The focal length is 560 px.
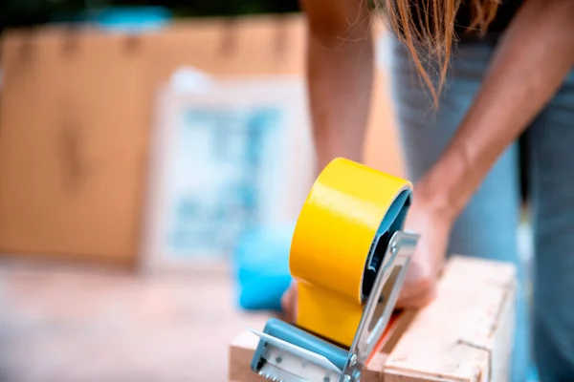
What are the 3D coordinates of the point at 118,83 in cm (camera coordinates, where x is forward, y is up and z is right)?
(220, 42, -66)

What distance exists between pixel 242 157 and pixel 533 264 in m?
1.27

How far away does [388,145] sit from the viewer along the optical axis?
6.24 feet

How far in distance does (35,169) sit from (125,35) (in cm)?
63

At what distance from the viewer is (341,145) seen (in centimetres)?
60

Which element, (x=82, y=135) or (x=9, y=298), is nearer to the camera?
(x=9, y=298)

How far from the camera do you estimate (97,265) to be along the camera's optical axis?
2076mm

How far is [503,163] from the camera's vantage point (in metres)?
0.83

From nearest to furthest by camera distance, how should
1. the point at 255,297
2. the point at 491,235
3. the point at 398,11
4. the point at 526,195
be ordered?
1. the point at 398,11
2. the point at 491,235
3. the point at 255,297
4. the point at 526,195

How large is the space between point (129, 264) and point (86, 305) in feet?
1.65

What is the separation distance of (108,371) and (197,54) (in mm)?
1361

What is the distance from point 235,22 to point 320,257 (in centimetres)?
191

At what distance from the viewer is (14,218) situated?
2.20 m

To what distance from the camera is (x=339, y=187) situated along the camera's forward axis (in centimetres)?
41

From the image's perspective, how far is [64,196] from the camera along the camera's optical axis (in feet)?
7.13

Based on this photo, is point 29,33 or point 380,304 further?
point 29,33

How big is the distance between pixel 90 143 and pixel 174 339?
3.66 feet

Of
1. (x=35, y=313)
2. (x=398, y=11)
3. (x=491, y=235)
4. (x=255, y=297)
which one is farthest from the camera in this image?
(x=35, y=313)

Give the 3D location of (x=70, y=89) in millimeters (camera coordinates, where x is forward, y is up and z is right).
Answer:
(2248, 406, -864)

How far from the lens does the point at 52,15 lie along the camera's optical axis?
2494mm

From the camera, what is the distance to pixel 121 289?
1753 millimetres

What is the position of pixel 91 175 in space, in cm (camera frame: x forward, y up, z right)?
(216, 6, -75)

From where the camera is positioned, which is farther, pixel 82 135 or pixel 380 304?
pixel 82 135
